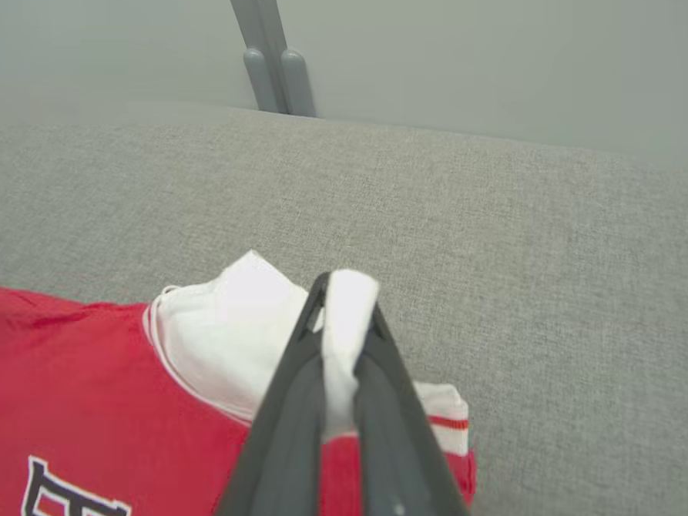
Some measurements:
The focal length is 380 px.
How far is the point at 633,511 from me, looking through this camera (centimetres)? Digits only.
16.0
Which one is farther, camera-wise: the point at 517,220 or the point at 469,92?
point at 469,92
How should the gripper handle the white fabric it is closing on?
Pinch it gently and lift slowly so it doesn't snag or pull the cloth beneath it.
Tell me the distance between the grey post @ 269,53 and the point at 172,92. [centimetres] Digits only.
24.0
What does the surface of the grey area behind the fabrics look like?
Finely speckled, like woven fabric
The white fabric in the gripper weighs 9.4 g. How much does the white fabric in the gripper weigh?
The white fabric in the gripper weighs 9.4 g.
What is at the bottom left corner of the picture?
It is a piece of red fabric with part of a black and white marking on it.
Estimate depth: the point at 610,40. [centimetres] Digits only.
45.5
